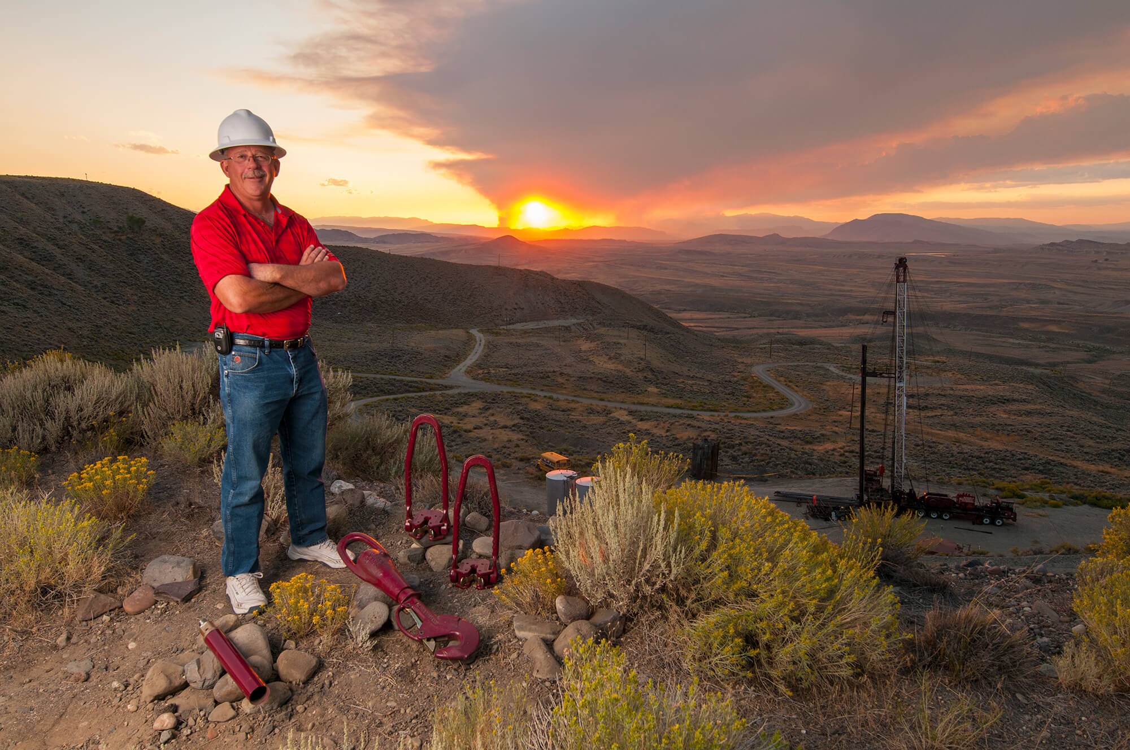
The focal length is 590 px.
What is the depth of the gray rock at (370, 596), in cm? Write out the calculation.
Opposite edges: (353, 602), (393, 602)
Physical size ≈ 23.2 cm
Size in pixels = 393 − 353 = 40 px
Depth = focal length × physical size / size in pixels = 590 × 23.2 / 40 = 342.2 cm
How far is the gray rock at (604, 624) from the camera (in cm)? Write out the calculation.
Opposite edges: (596, 610), (622, 634)
Physical size ≈ 19.6 cm
Size in pixels = √((622 − 596)² + (634 − 610)²) = 35 px
Depth = focal length × physical size / size in pixels = 590 × 19.6 / 35 = 330.4 cm
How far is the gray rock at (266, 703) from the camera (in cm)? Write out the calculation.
Opposite edges: (244, 713), (288, 685)
Physical size ≈ 24.2 cm
Size in pixels = √((288 − 244)² + (713 − 685)²) = 52 px
Depth = focal length × physical size / size in pixels = 590 × 24.2 / 52 = 274.6 cm
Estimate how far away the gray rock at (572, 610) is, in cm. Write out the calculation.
Opposite edges: (555, 609), (590, 609)
Physical size ≈ 19.5 cm
Size in pixels = 590 − 555 = 35 px
Depth = focal length × physical size / size in pixels = 590 × 19.5 / 35 = 328.7 cm
